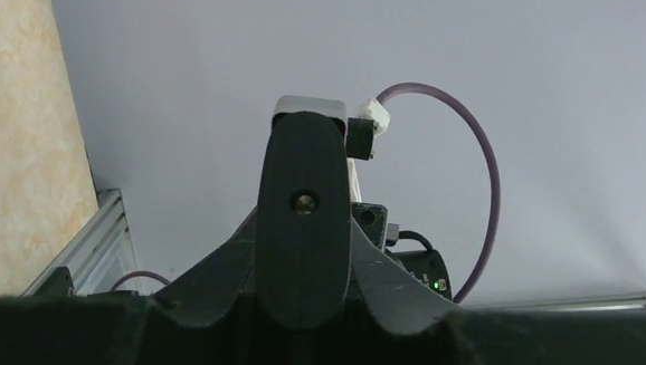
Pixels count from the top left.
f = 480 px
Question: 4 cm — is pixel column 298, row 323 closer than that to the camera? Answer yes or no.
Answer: No.

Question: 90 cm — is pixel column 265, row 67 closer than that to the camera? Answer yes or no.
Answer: Yes.

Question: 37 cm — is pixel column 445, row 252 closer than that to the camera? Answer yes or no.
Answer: No.

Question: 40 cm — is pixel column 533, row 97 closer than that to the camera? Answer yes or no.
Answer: No.

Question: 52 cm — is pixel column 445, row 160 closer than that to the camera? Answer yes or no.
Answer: No.

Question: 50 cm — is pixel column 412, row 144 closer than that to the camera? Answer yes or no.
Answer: No.

